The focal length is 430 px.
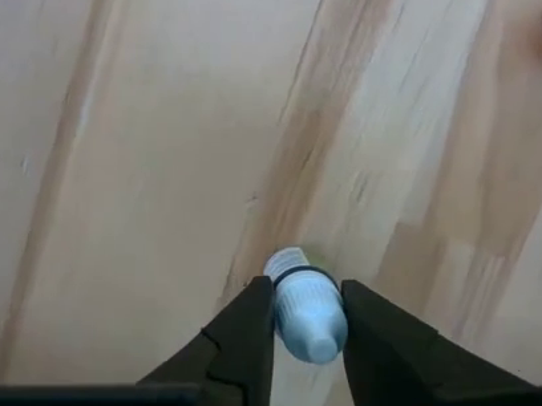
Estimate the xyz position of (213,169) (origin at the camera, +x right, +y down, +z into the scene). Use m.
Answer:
(-0.016, -0.009, 0.122)

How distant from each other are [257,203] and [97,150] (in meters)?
0.05

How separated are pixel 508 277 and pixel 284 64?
3.84 inches

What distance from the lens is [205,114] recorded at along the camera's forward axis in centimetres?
12.0

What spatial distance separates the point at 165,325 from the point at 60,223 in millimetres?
43

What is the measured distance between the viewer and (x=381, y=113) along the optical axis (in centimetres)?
12.5

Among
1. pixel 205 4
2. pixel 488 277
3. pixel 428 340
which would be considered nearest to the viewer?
pixel 428 340

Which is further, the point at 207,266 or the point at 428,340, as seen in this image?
the point at 207,266

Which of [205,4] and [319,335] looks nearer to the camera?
[319,335]

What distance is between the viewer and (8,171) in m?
0.12

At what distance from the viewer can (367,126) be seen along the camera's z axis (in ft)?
0.41

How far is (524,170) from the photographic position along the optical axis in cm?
13.3

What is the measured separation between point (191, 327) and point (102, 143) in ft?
0.20

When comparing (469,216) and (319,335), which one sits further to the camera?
(469,216)

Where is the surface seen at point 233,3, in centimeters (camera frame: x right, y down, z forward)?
(-1.0, -5.3, 11.6)

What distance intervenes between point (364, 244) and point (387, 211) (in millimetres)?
12

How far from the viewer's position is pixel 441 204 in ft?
0.43

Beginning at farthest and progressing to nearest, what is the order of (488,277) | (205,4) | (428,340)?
(488,277) > (205,4) > (428,340)

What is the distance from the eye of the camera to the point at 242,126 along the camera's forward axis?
12.1 centimetres

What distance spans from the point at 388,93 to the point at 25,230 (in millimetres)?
110

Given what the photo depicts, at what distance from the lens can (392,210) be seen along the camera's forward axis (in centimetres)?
13.0

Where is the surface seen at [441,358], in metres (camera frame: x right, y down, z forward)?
(0.026, 0.024, 0.065)

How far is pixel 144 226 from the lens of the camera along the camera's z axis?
0.12 meters
